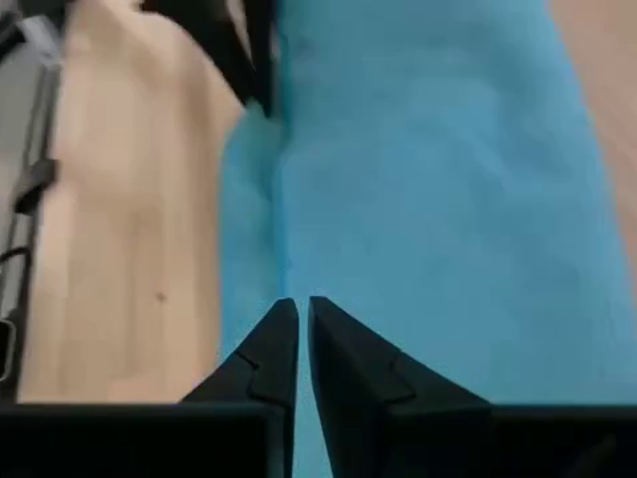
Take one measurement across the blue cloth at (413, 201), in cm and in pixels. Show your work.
Real span ≈ 17.3 cm
Endpoints: (222, 201), (611, 201)
Span in the image = 611 - 222 = 389 px
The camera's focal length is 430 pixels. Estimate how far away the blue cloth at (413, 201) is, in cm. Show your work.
Distance = focal length * real span / span in the image = 430 * 17.3 / 389 = 19.1 cm
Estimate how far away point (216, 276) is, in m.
0.235
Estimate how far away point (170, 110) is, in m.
0.315
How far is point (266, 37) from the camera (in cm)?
19.6
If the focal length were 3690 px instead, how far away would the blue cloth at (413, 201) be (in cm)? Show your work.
Distance = focal length * real span / span in the image = 3690 * 17.3 / 389 = 164.1 cm
